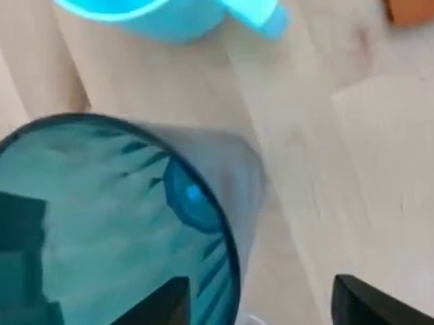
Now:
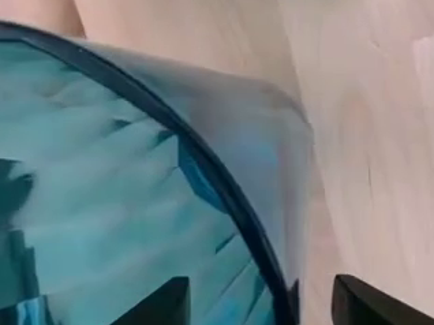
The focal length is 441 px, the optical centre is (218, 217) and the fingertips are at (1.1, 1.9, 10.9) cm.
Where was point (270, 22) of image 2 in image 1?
[230, 87]
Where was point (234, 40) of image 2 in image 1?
[204, 101]
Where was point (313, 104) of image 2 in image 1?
[265, 145]
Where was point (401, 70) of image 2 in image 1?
[326, 115]
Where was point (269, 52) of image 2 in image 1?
[231, 109]
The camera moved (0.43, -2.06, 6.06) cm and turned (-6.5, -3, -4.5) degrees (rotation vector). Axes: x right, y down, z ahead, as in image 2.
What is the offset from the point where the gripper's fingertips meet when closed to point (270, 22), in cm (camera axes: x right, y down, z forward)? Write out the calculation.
In image 1: (230, 87)
Lens distortion: small, but the parallax is too slight for a reliable depth
Estimated depth ~ 19.3 cm
Right of the camera = (x - centre x) * depth / focal length = (270 - 218) * 19.3 / 441 = 2.3 cm
Down from the camera = (y - centre y) * depth / focal length = (22 - 217) * 19.3 / 441 = -8.5 cm
Offset = (right, down, depth) - fingertips = (2.3, -8.5, 19.3) - (1.1, 1.9, 10.9) = (1.2, -10.4, 8.4) cm
Would closing now pinch that exact spot? no
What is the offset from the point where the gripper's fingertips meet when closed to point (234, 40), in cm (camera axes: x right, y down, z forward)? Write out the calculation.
In image 1: (204, 101)
Lens distortion: small
Corrected for the turn = (204, 101) rotated by (6.5, 3, 4.5) degrees = (239, 46)
Disparity in y = 46 - 40 = 6 px, too small to triangulate
Estimated depth ~ 20.0 cm
Right of the camera = (x - centre x) * depth / focal length = (234 - 218) * 20.0 / 441 = 0.7 cm
Down from the camera = (y - centre y) * depth / focal length = (40 - 217) * 20.0 / 441 = -8.0 cm
Offset = (right, down, depth) - fingertips = (0.7, -8.0, 20.0) - (1.1, 1.9, 10.9) = (-0.4, -9.9, 9.1) cm
Would closing now pinch that exact spot? no
